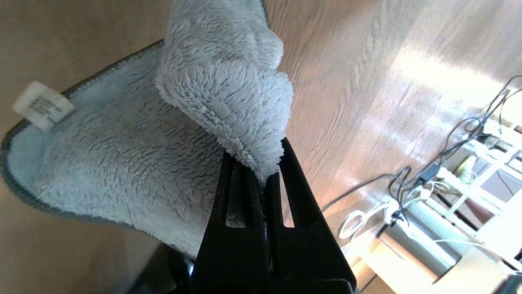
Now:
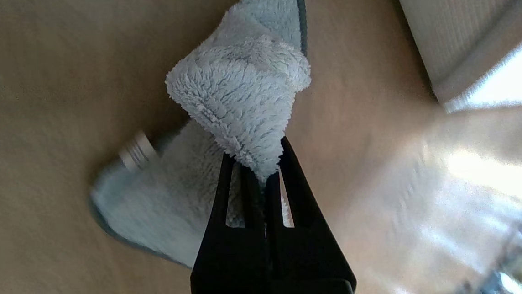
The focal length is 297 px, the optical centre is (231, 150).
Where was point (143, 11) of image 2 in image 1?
out of view
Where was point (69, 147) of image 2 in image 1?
out of view
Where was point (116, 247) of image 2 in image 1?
[58, 42]
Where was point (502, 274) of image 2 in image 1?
[440, 166]
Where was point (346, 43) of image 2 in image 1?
out of view
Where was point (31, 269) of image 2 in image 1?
out of view
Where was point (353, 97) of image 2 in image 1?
out of view
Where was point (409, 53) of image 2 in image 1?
out of view
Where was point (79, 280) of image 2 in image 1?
[23, 70]
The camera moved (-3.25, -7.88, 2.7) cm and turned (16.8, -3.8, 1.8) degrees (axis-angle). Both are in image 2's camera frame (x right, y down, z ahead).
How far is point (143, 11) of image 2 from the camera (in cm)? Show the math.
Match in image 1: out of view, so can't triangulate
Depth ≈ 17.0 cm
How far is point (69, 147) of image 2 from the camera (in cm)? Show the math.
Match in image 1: out of view, so can't triangulate
Depth ≈ 17.3 cm
